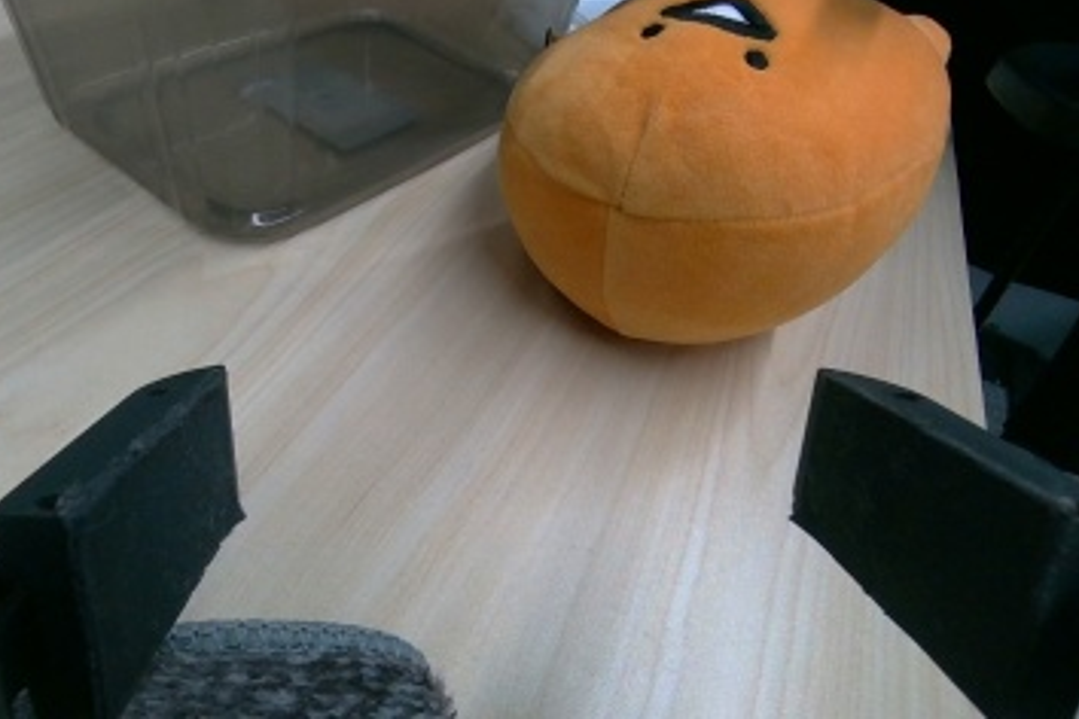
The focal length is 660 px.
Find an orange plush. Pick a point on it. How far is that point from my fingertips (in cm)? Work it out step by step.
Where the fingertips would meet: at (513, 397), depth ≈ 11.4 cm
Orange plush: at (730, 123), depth ≈ 15.2 cm
Ahead = object depth − fingertip depth = 15.2 − 11.4 = 3.8 cm
Right of the fingertips ≈ 5.3 cm
Down from the fingertips ≈ -6.1 cm
Distance = √(ahead² + right² + down²) = √(3.8² + 5.3² + (-6.1)²) = 8.9 cm
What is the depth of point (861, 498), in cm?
7.1
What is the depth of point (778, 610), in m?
0.166
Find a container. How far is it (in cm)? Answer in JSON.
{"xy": [269, 102], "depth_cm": 19.0}
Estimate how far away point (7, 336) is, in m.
0.186
